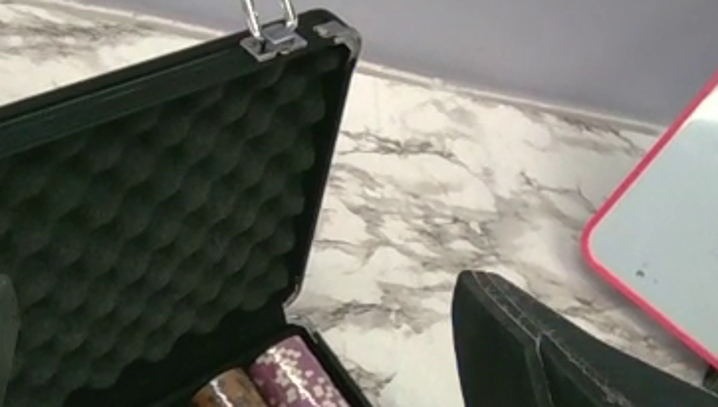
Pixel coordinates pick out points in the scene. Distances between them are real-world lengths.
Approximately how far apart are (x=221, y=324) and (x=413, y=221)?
210 millimetres

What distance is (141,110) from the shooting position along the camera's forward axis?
0.355 m

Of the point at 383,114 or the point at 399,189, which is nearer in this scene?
the point at 399,189

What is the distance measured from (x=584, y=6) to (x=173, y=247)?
1.463 ft

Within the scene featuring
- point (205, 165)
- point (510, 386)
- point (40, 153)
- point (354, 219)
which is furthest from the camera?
point (354, 219)

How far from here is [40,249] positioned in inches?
14.57

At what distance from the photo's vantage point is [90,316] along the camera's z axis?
42.6cm

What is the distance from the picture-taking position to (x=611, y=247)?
2.225 ft

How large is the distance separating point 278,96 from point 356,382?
9.24 inches

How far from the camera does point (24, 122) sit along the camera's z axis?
0.316 meters

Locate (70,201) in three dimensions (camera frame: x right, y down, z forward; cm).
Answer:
(-12.5, -0.1, 36.2)

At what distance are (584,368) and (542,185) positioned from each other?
2.153 ft

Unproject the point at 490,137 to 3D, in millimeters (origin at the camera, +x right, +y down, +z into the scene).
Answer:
(112, -57, 756)

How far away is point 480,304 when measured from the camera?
13.5 centimetres

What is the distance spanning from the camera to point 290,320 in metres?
0.575

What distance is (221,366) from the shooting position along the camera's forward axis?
1.662 feet

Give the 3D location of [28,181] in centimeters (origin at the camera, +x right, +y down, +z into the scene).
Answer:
(-13.4, -0.9, 33.8)

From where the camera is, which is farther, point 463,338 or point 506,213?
point 506,213

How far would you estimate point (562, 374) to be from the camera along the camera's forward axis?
0.100 meters

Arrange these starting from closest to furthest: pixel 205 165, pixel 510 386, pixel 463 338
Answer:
1. pixel 510 386
2. pixel 463 338
3. pixel 205 165

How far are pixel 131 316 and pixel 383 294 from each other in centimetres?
22.0

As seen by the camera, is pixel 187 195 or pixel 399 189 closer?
pixel 187 195

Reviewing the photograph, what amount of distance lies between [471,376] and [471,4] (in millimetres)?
618
